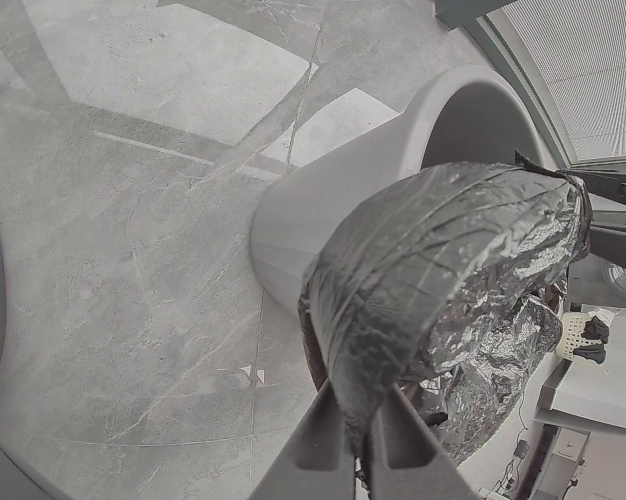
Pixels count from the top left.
<question>Please tell me the depth of point <472, 33> as seen from the camera. A rough figure will do. Don't use digits.</question>
<answer>Five hundred five millimetres.</answer>
<question>Estimate the camera's range to point <370, 27>. A rough figure will do. Don't use digits.</question>
<answer>Three hundred forty-four millimetres.</answer>
<question>How much farther than point <239, 399> is point <369, 54> from the camera? A rough figure will do. Don't use digits.</question>
<answer>Fifty-two millimetres.</answer>
<question>How far does point <504, 154> lie from the point of view of this shot? A rough figure will do. Don't use digits.</question>
<answer>One hundred sixty-two millimetres.</answer>
<question>Distance of point <170, 183> from camera < 600 millimetres?</question>
<answer>Yep.</answer>
<question>What is the direct line distance between point <160, 263> and point <369, 54>? A rough figure will do. Don't use digits.</question>
<answer>Four hundred ten millimetres.</answer>
<question>What is the true 3D distance from point <504, 154> to point <170, 183>? A rough figure will do. Don't use digits.</question>
<answer>Three hundred millimetres.</answer>
